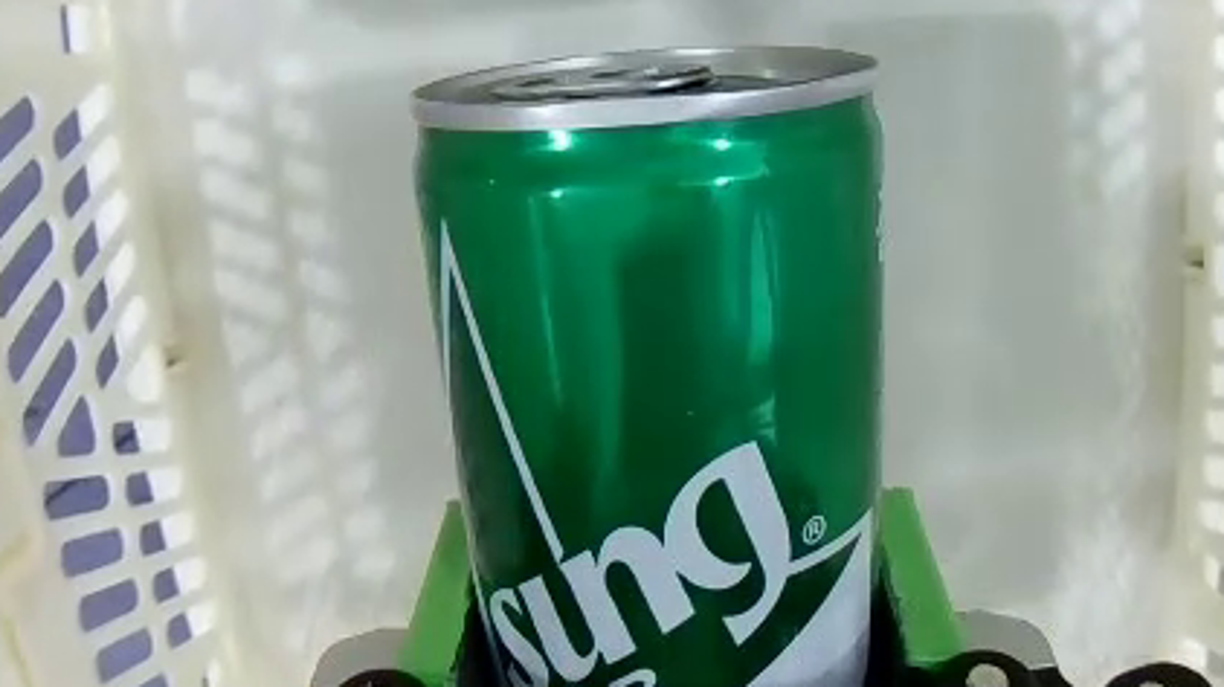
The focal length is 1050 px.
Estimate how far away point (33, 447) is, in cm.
15.4
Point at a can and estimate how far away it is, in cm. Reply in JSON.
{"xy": [651, 221], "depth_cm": 9.5}
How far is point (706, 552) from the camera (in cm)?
10.3
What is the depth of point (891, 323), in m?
0.228
